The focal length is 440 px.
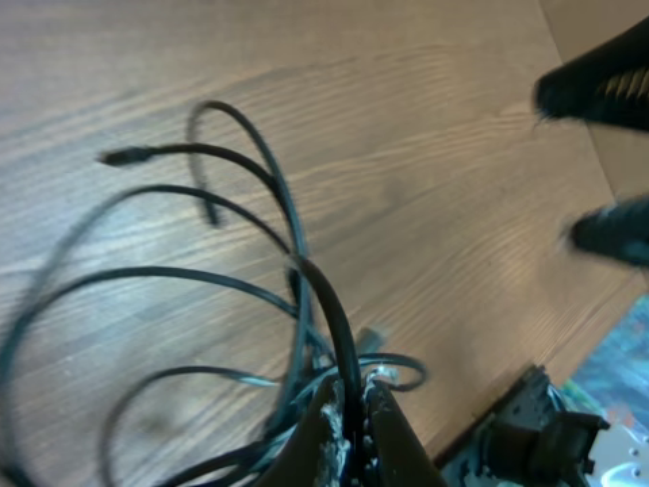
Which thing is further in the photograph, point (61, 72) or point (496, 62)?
point (496, 62)

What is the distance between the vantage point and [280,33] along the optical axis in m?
0.509

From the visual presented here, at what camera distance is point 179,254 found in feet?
1.358

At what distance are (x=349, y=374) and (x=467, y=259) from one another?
532 mm

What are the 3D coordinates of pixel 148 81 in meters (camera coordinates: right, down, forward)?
(-0.165, -0.153, 0.428)

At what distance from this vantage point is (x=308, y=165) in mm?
496

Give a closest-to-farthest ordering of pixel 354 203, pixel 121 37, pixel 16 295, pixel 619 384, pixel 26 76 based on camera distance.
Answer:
1. pixel 16 295
2. pixel 26 76
3. pixel 121 37
4. pixel 354 203
5. pixel 619 384

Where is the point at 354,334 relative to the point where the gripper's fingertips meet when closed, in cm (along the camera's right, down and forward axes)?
(2.7, 6.7, 39.2)

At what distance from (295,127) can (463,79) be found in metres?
0.314

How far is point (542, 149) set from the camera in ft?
2.380

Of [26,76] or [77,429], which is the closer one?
[77,429]

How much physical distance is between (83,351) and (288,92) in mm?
326

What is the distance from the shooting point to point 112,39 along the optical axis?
420mm

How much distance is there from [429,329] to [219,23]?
16.59 inches

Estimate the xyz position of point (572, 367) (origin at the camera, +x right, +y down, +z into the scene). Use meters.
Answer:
(0.394, 0.197, 0.663)

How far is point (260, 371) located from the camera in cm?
43.0

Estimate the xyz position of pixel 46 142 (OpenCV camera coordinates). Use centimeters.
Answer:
(-22.8, -8.3, 38.0)

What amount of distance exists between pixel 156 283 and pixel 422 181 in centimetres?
34.9

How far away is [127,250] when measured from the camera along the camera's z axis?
0.394m

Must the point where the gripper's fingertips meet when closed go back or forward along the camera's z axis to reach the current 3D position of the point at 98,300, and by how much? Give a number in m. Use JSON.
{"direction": "forward", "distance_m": 0.283}

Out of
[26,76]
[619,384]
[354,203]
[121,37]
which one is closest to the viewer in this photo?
[26,76]

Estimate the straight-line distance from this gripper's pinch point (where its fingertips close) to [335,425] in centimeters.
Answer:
2.4

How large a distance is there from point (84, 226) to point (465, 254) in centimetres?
44.7

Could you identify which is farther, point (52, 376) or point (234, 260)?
point (234, 260)

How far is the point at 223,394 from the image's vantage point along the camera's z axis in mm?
411

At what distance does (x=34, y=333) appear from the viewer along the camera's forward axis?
35.4 centimetres

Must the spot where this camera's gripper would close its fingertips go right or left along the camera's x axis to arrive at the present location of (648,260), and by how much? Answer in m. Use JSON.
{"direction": "right", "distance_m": 0.093}
